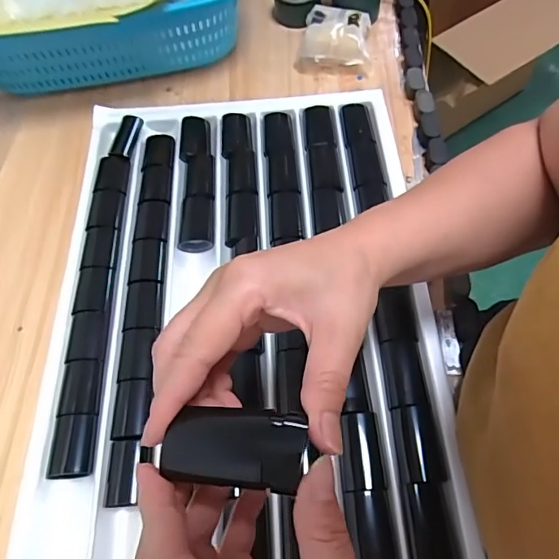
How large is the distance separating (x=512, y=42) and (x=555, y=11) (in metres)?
0.105

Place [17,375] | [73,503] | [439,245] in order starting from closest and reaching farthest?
[439,245], [73,503], [17,375]

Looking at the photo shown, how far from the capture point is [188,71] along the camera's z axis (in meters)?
0.623

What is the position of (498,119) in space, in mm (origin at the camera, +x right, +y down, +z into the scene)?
(691, -502, 1485)

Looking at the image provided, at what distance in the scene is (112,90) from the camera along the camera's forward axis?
2.022 ft

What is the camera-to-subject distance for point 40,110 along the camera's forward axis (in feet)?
2.024

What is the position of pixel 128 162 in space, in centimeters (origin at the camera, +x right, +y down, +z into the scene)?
(-16.4, -12.9, 54.1)

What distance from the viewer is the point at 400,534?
343 millimetres

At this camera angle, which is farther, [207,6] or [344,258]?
[207,6]

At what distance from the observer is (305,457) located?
20.4 cm

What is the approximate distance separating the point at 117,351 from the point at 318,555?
295mm

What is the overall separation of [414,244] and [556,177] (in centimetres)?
13.5

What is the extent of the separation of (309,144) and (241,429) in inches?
15.08

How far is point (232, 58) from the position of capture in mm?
641

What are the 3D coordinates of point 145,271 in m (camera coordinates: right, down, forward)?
(-0.126, -0.007, 0.463)

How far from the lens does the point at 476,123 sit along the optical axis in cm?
145.4

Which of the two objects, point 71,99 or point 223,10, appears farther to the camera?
point 71,99

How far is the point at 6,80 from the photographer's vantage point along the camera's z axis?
597 mm

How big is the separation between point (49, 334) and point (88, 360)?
6.1 cm

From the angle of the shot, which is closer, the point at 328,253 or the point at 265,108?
the point at 328,253

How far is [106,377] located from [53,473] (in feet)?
0.266

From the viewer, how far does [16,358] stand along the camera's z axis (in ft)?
1.497

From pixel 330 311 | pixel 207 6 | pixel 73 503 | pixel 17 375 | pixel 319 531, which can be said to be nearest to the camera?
pixel 319 531
